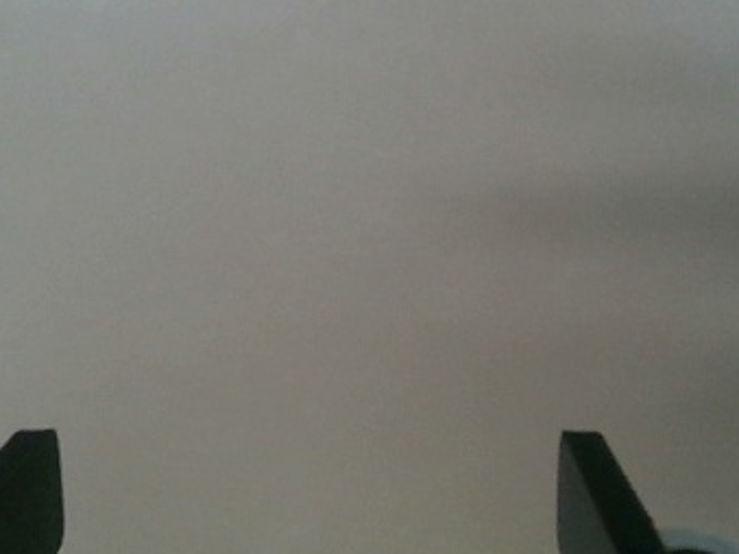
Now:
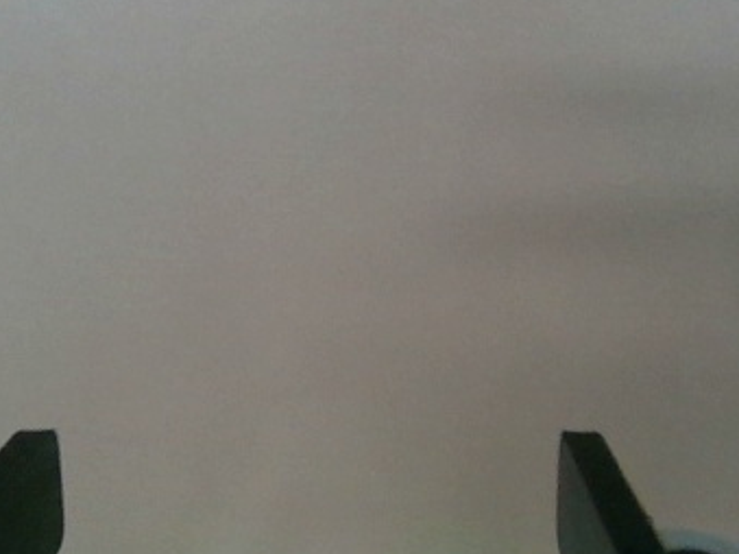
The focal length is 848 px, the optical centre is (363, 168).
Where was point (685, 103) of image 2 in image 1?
[737, 163]
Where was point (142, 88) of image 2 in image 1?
[180, 136]
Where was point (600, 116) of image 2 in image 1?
[647, 175]
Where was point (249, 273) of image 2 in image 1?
[284, 323]
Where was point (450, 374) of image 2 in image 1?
[485, 430]
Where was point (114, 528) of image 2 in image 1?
out of view
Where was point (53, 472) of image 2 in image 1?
on the gripper
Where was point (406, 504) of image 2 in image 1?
out of view
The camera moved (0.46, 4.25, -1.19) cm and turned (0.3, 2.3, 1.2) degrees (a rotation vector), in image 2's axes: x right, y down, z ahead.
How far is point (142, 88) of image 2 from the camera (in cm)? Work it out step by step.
Match in image 1: (180, 136)
Lens distortion: small
With the camera's turn undone = (180, 136) rotated by (-0.3, -2.3, -1.2) degrees = (143, 144)
Parallax in y = 144 - 88 = 56 px
Pixels from centre = 144 - 168 = -24 px
Depth = (focal length * move down - pixels from centre * move ahead) / parallax = (848 * 4.25 - (-24) * (-1.19)) / 56 = (3604 - 28.56) / 56 = 3575.44 / 56 = 63.8 cm
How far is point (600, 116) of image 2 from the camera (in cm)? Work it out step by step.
Match in image 1: (647, 175)
Lens distortion: small
With the camera's turn undone = (647, 175) rotated by (-0.3, -2.3, -1.2) degrees = (610, 174)
Parallax in y = 174 - 116 = 58 px
Pixels from centre = 174 - 168 = 6 px
Depth = (focal length * move down - pixels from centre * move ahead) / parallax = (848 * 4.25 - 6 * (-1.19)) / 58 = (3604 - (-7.14)) / 58 = 3611.14 / 58 = 62.3 cm
